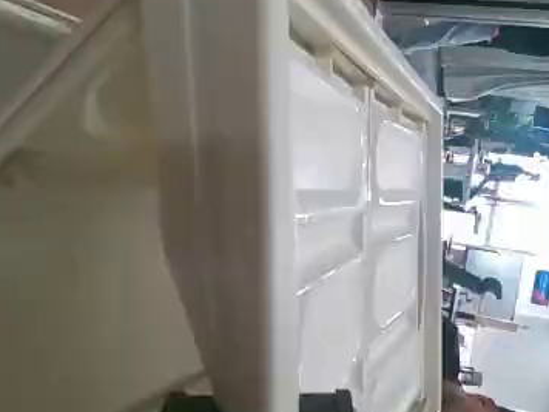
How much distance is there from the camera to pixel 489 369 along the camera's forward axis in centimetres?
598.7

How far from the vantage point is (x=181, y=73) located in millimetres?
112

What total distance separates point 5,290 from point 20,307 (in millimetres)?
14

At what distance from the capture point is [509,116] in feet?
20.30

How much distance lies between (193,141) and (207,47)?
17 mm

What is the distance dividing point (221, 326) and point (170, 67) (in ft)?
0.17

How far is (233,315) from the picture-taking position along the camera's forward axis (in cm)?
11.8

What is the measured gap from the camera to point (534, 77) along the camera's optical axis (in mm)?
5970

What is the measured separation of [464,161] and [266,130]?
250.84 inches

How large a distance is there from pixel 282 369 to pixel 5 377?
0.23 metres

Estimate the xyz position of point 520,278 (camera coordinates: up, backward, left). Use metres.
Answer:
(-0.736, -5.915, -2.492)

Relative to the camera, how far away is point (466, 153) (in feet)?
20.20

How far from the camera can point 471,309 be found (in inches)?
235.87

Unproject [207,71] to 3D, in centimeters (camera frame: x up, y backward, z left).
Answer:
(2.4, -11.1, 1.2)

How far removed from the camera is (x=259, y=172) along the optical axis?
0.364 feet

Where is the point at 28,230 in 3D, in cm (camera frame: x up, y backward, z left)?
(-1.2, -29.9, 12.2)

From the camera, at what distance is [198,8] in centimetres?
10.9
